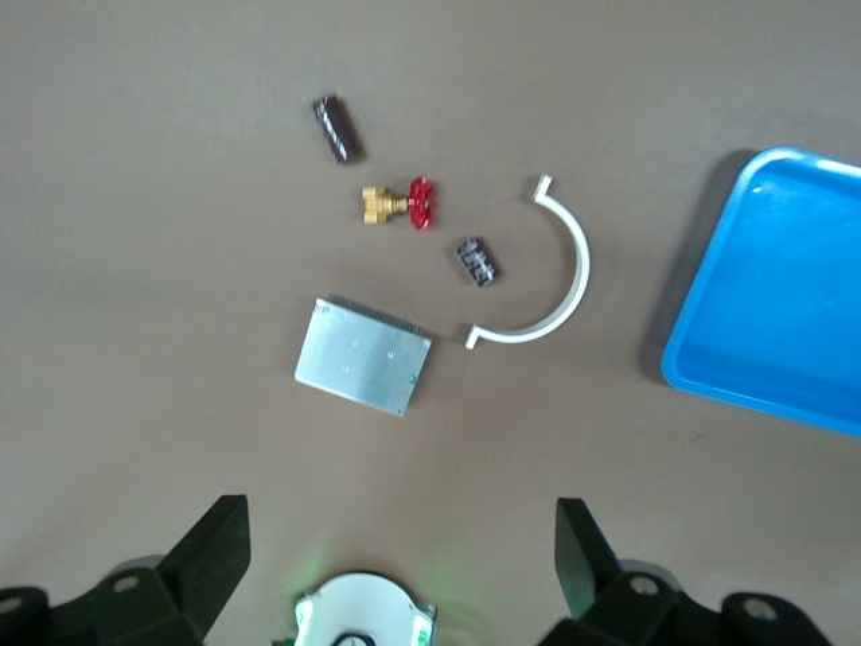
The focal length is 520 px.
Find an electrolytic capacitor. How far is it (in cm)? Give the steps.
Pixel: (335, 128)
Edge pixels: (323, 97), (353, 160)
Apparent size = √((353 - 323)² + (160 - 97)²) = 70 px
Physical size ≈ 6.5 cm
Distance = focal length × physical size / apparent size = 520 × 6.5 / 70 = 48.3 cm
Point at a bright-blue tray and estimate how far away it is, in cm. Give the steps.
Pixel: (786, 290)
Edge pixels: (747, 406), (815, 153)
Apparent size = √((815 - 747)² + (406 - 153)²) = 262 px
Physical size ≈ 26.7 cm
Distance = focal length × physical size / apparent size = 520 × 26.7 / 262 = 53.0 cm
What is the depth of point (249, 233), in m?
0.572
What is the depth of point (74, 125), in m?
0.544
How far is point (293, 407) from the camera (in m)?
0.634
